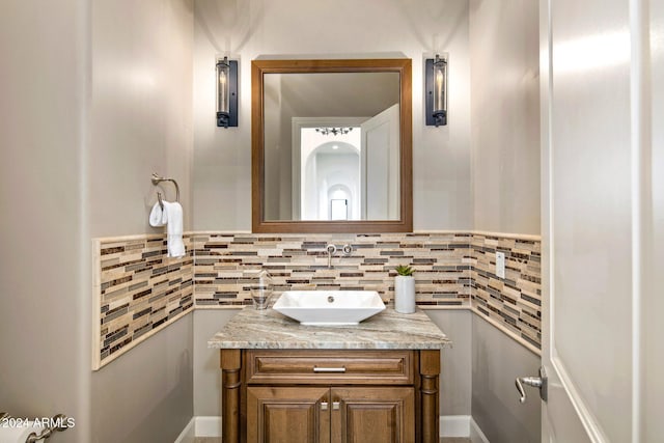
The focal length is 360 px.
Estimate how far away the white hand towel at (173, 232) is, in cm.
162.1
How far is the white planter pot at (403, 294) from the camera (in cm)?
190.8
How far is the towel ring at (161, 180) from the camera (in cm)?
164.1
